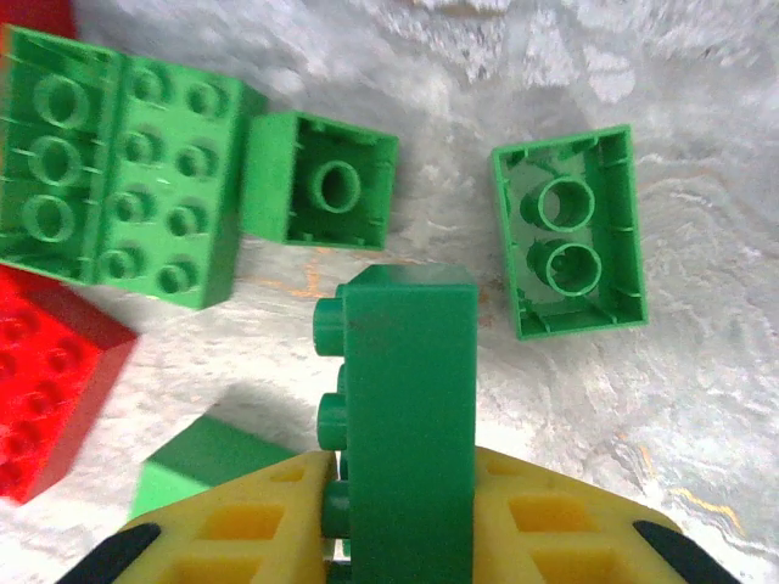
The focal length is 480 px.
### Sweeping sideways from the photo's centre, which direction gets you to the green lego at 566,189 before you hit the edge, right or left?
right

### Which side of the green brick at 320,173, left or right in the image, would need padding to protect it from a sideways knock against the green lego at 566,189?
right

